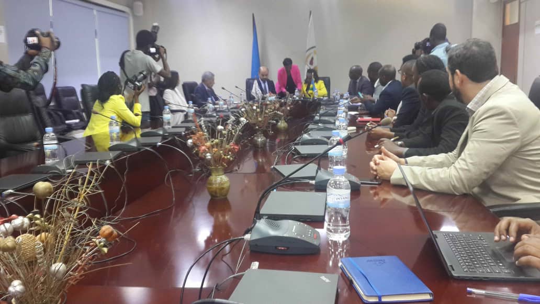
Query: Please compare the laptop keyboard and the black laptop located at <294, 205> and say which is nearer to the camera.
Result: the laptop keyboard
